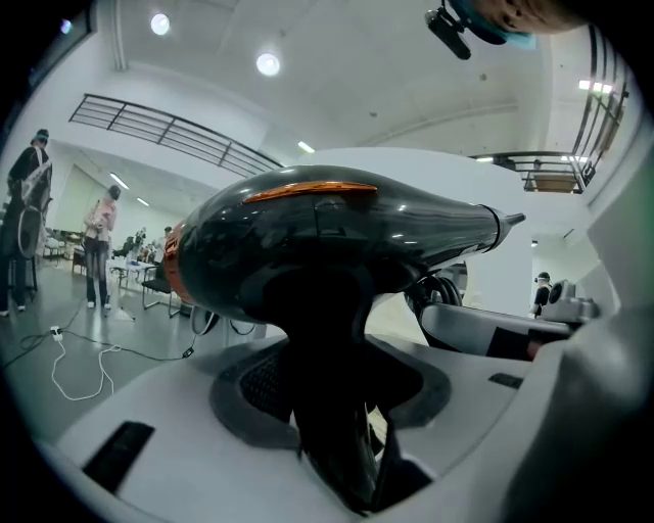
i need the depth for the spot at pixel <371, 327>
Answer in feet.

3.4 ft.

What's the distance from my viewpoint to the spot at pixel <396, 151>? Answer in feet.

4.6 ft.

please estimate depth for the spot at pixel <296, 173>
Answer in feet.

0.2 ft.

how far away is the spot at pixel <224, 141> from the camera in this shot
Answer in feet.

9.0 ft.

